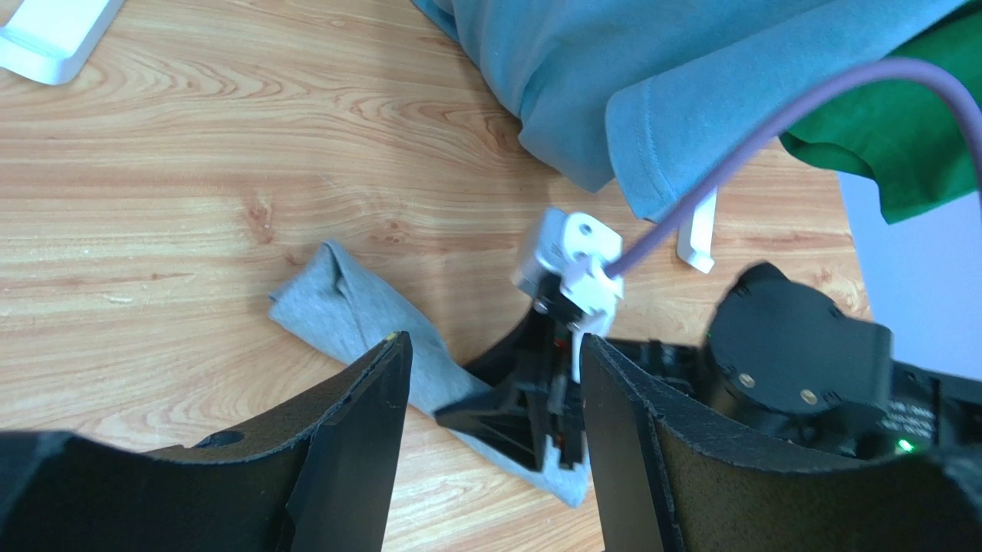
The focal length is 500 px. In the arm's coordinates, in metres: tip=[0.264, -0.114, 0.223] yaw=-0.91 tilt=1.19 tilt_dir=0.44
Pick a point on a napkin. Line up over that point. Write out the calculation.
Napkin: at (346, 305)
Going straight down, the gripper lands at: (341, 381)
Error right in the image ~ -0.008 m
Error up in the image ~ 0.045 m
Image right, in the arm's axes = (cos(yaw), sin(yaw)) = (cos(-0.91), sin(-0.91)) = (0.614, -0.790)
Image up, in the arm's axes = (-sin(yaw), cos(yaw)) = (0.790, 0.614)
Move = error right * image right + error up * image up = -0.008 * (0.614, -0.790) + 0.045 * (0.790, 0.614) = (0.031, 0.034) m
New position = tip + move = (0.264, -0.114) + (0.031, 0.034) = (0.295, -0.080) m
Distance to move = sqrt(0.031**2 + 0.034**2) = 0.046 m
Lined up before moving (within 0.02 m)? 0.046 >= 0.02, so no
